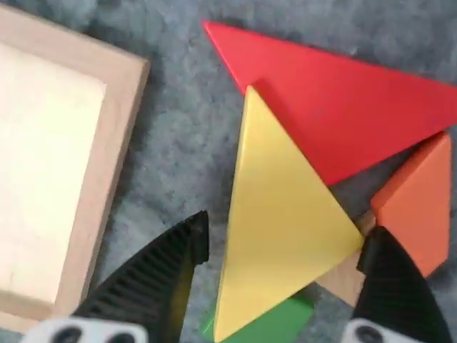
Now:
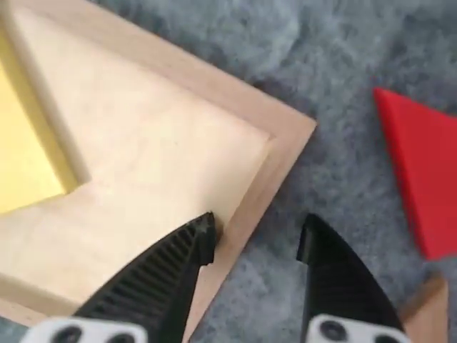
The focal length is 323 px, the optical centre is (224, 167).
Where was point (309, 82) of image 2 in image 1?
[142, 22]
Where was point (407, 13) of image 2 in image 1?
out of view
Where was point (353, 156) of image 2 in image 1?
[207, 98]
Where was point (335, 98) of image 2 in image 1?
[174, 37]
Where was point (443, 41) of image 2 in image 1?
out of view
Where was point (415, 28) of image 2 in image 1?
out of view
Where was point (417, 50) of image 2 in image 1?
out of view
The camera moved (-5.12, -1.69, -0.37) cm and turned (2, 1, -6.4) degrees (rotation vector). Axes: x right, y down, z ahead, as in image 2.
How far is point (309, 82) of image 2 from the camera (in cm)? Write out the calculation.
Match in image 1: (142, 22)
Lens distortion: small
Corrected for the turn = (142, 22) rotated by (-2, -1, 6.4) degrees = (153, 26)
Disparity in x = 153 - 309 = -156 px
Pixels from centre = 153 - 224 = -71 px
Depth = (focal length × move right - pixels from centre × move ahead) / disparity = (323 × (-5.12) - (-71) × (-0.37)) / (-156) = (-1653.76 - 26.27) / (-156) = -1680.03 / (-156) = 10.8 cm
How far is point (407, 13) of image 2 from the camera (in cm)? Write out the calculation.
Match in image 1: out of view, so can't triangulate
Depth ≈ 10.1 cm
